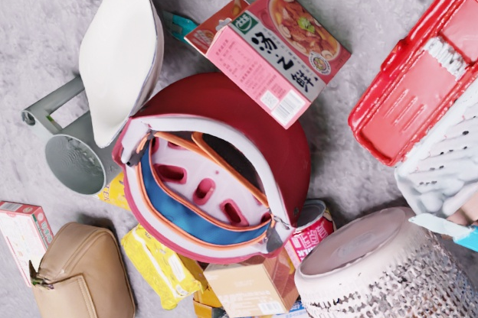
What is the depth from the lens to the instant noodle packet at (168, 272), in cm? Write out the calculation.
Opposite edges: (137, 225), (187, 296)
Actual size across the view ~ 12.0 cm
Apparent size = sqrt((187 - 137)**2 + (296 - 225)**2) = 87 px
Focal length ~ 700 px
Depth = focal length * actual size / apparent size = 700 * 12.0 / 87 = 96.6 cm
